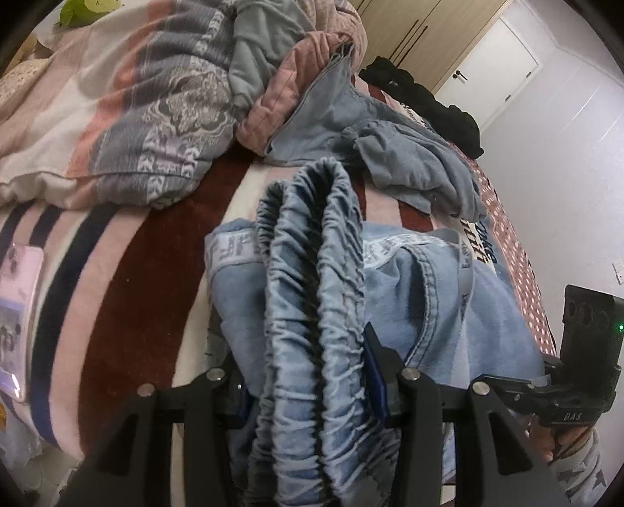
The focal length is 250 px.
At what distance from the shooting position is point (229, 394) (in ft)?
0.227

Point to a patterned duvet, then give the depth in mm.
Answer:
(136, 96), 153 mm

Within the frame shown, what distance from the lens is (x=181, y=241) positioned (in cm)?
19.1

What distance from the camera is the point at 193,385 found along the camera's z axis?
67 millimetres

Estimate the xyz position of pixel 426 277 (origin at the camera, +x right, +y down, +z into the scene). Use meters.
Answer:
(0.068, 0.014, 0.133)

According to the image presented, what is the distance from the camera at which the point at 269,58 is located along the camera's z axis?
8.43 inches

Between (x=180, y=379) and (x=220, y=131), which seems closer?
(x=180, y=379)

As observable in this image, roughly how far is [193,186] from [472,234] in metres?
0.531

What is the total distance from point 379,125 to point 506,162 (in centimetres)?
259.1

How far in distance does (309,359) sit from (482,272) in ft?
0.542

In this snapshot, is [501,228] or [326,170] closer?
[326,170]

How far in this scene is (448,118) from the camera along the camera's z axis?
0.864 meters

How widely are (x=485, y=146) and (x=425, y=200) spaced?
2.848 m

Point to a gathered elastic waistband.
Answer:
(314, 275)

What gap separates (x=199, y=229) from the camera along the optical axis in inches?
8.06

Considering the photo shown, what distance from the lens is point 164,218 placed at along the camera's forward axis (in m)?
0.195

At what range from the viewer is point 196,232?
0.664 ft

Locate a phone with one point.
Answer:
(16, 314)

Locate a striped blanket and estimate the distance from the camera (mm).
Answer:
(115, 275), 150 mm

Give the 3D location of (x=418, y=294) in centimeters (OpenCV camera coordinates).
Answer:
(6.3, 2.4, 13.3)

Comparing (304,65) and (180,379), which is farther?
(304,65)
